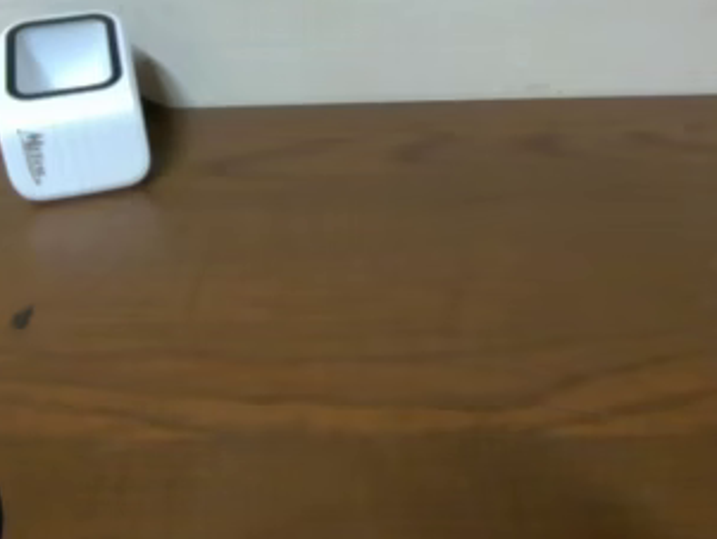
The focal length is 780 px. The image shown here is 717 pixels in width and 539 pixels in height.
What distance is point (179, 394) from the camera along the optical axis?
0.346 metres

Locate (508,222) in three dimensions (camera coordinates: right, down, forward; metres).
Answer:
(0.087, -0.027, 0.446)

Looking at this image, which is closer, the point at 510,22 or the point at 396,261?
the point at 396,261

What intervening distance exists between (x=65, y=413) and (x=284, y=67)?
1.094 feet

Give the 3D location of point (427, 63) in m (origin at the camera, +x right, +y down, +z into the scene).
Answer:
(0.052, -0.156, 0.576)

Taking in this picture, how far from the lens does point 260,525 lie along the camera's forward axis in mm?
287

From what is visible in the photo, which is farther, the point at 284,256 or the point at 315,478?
the point at 284,256

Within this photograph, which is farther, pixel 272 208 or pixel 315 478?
pixel 272 208

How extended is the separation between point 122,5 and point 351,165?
0.719 ft

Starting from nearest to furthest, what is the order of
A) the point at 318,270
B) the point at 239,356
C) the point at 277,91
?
the point at 239,356, the point at 318,270, the point at 277,91

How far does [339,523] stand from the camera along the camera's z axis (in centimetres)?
28.6

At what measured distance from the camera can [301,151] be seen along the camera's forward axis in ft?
1.761

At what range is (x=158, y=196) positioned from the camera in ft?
1.619

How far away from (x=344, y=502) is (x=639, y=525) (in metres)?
0.106

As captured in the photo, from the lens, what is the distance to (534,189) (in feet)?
1.558

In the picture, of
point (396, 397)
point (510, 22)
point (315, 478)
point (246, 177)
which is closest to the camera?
point (315, 478)

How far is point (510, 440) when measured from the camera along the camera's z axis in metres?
0.313

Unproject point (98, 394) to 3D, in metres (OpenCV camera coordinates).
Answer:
(-0.115, 0.055, 0.349)

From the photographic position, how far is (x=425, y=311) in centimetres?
38.4

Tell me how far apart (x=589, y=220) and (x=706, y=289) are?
8.1 centimetres

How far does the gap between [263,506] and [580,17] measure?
1.379 feet

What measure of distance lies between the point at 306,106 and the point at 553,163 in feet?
0.669

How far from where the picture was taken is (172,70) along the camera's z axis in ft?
1.941
